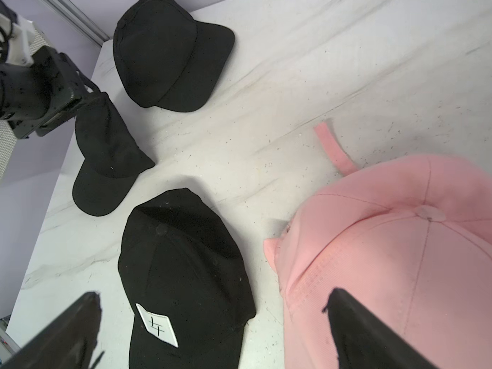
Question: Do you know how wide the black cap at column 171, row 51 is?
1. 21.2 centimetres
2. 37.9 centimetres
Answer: 1

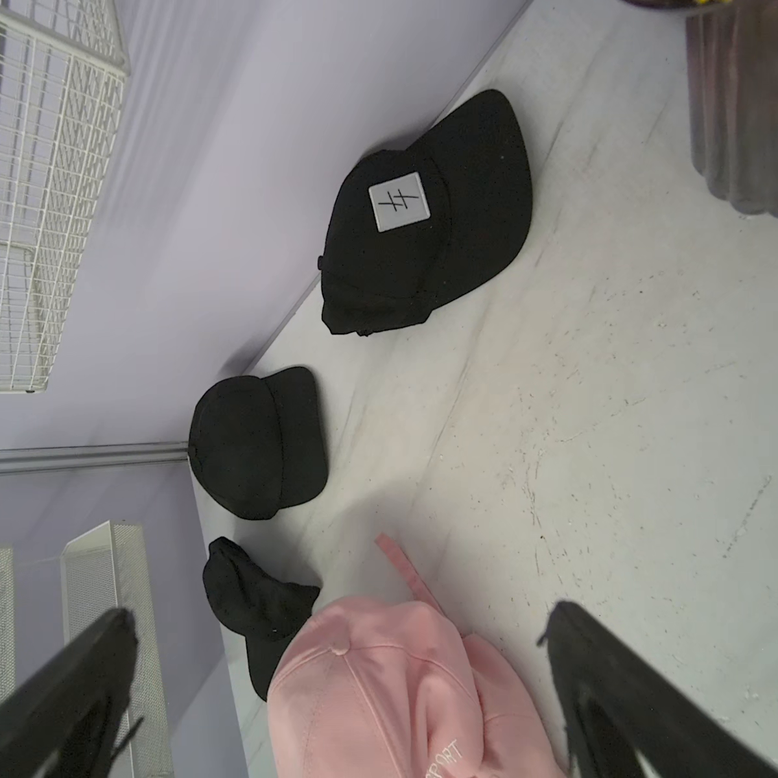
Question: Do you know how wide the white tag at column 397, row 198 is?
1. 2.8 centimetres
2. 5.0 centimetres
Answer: 2

